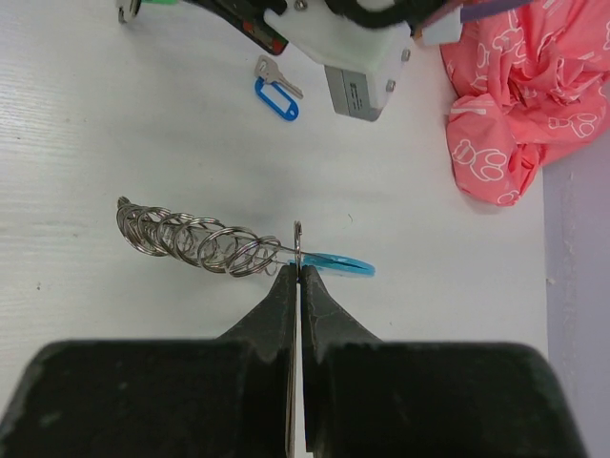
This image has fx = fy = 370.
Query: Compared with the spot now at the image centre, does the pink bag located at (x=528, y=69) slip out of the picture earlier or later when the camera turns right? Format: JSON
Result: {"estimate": "later"}
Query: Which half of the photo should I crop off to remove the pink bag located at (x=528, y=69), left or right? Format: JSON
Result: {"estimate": "right"}
